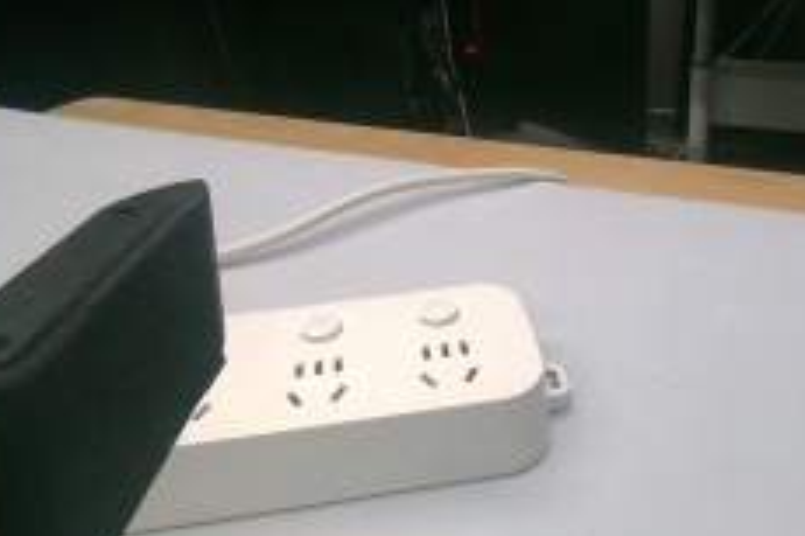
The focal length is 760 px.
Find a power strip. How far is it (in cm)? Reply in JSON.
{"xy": [393, 404], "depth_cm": 23.1}
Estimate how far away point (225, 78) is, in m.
1.66
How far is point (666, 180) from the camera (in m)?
0.49
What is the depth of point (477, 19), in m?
2.27
